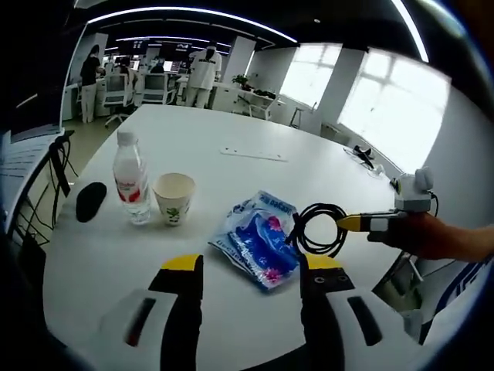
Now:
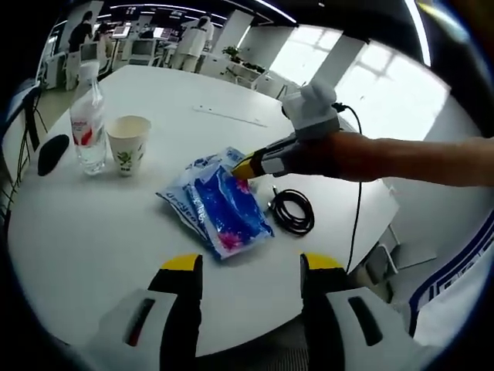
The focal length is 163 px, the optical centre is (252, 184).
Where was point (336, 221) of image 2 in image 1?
[358, 244]
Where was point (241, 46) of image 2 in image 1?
[249, 73]
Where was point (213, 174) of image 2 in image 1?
[251, 220]
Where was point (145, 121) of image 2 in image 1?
[189, 179]
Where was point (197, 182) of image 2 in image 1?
[238, 229]
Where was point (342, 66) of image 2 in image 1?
[348, 80]
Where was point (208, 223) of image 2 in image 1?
[253, 263]
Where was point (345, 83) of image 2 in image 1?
[353, 98]
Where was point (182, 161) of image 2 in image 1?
[222, 209]
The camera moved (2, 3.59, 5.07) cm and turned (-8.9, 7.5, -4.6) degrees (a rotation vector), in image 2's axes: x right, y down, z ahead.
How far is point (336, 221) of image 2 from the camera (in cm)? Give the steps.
In image 1: (358, 244)
Lens distortion: too large to triangulate
Depth by eye: about 39.1 cm
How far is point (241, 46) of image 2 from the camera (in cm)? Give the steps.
In image 1: (249, 73)
Lens distortion: too large to triangulate
Depth by eye: about 436.6 cm
